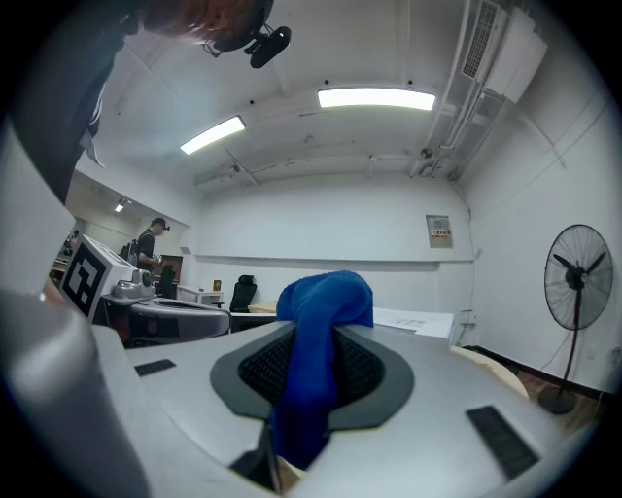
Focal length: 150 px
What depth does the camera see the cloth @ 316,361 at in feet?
About 0.3 ft.
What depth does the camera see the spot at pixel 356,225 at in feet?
About 7.1 ft.
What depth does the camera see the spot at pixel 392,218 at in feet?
About 6.6 ft.
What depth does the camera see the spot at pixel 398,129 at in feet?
About 5.0 ft.
